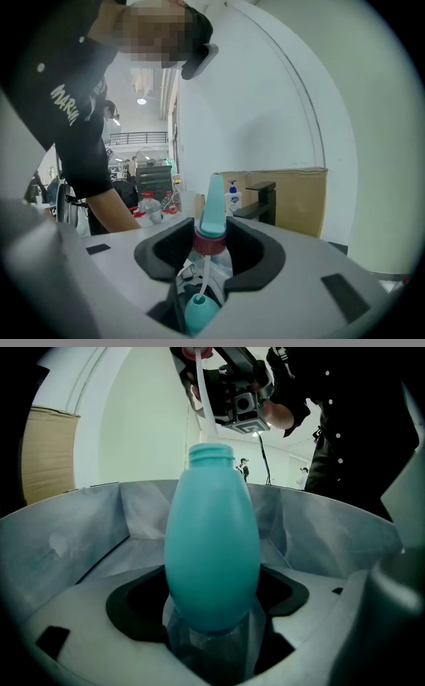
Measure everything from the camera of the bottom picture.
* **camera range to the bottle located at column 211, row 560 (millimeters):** 50
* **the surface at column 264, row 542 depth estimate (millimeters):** 211
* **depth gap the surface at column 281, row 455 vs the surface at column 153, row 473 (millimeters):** 2397
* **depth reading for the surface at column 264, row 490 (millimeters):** 184
